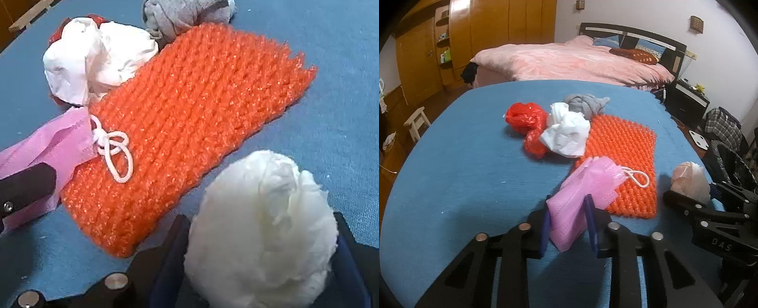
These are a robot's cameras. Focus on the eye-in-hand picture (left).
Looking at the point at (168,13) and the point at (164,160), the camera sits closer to the point at (164,160).
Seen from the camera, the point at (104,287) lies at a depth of 3 inches.
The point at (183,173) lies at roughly 6 inches from the camera.
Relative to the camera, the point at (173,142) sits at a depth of 6 inches.
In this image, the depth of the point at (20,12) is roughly 72 inches.
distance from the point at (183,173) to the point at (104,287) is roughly 3 inches
